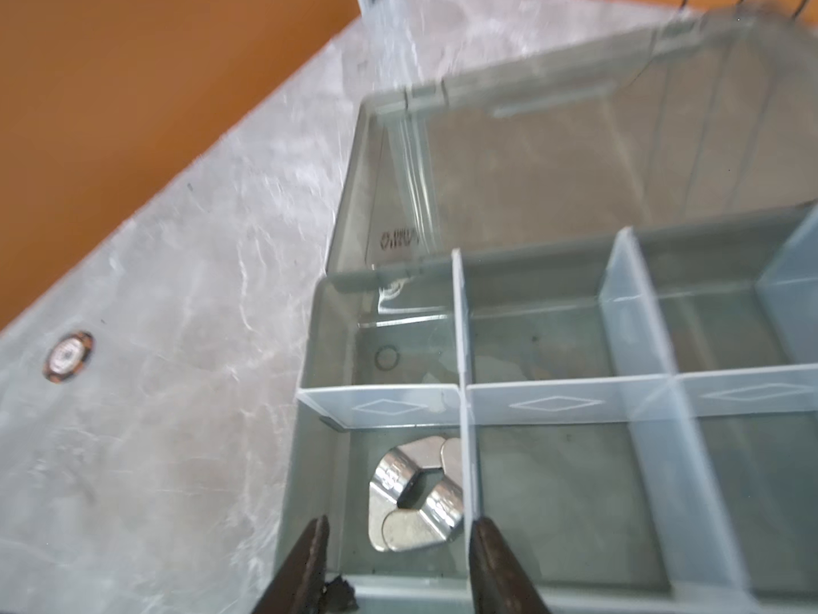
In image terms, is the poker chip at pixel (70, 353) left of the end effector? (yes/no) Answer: Yes
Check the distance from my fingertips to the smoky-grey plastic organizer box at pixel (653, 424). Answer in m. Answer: Around 0.12 m
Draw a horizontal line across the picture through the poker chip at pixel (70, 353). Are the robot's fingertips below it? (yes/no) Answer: Yes
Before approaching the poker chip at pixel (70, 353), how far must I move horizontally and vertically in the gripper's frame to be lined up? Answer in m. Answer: 0.25 m to the left, then 0.07 m down
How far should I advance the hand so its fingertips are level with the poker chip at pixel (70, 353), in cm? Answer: Around 20 cm
